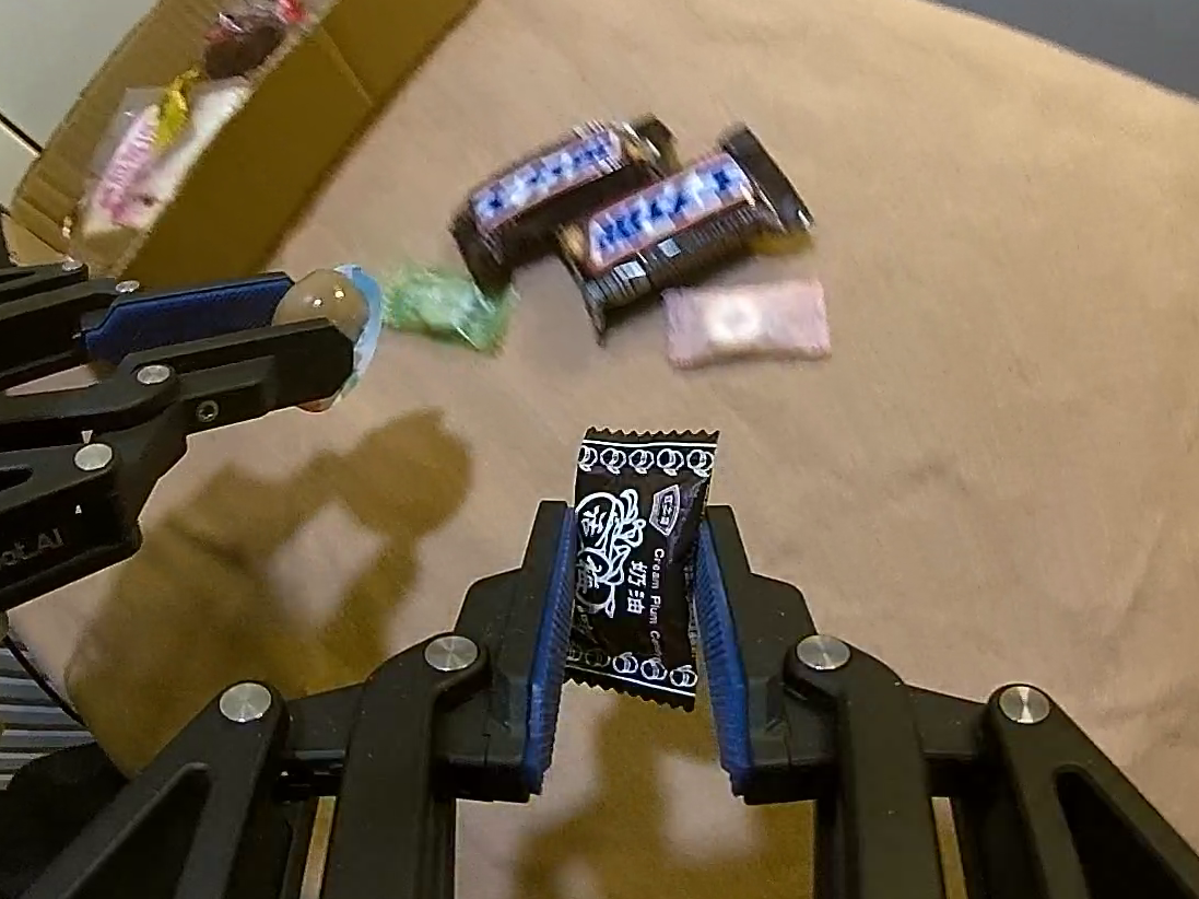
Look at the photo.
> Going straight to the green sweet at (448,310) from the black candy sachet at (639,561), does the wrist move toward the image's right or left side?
left
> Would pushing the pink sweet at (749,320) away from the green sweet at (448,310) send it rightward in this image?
yes
